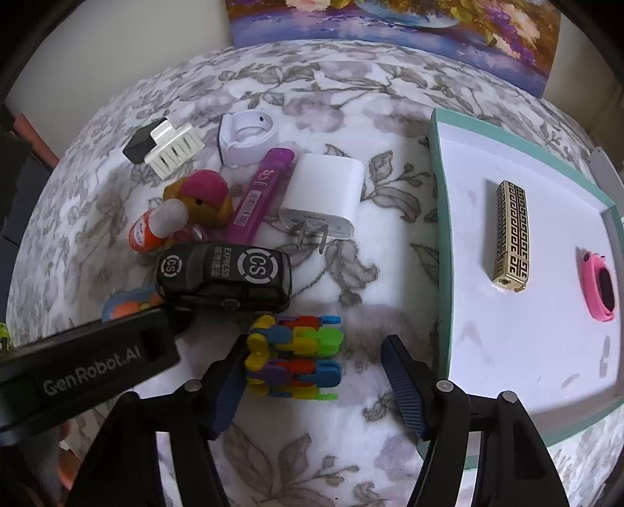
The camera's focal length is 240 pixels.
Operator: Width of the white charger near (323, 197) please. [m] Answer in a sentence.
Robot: The breadth of the white charger near (323, 197) is about 0.04 meters.
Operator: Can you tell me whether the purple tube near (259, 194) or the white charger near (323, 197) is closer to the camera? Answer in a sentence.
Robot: Of the purple tube near (259, 194) and the white charger near (323, 197), the lower depth value goes to the white charger.
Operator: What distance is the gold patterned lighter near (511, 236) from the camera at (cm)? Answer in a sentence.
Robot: The estimated depth of the gold patterned lighter near (511, 236) from the camera is 11 centimeters.
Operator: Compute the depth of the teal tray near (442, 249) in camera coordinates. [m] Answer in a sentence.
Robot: The teal tray near (442, 249) is at a depth of 0.12 meters.
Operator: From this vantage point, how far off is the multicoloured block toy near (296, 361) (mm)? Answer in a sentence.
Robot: The depth of the multicoloured block toy near (296, 361) is 97 millimeters.
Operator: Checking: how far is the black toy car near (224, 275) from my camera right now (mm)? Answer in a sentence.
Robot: In camera coordinates, the black toy car near (224, 275) has a depth of 100 millimeters.
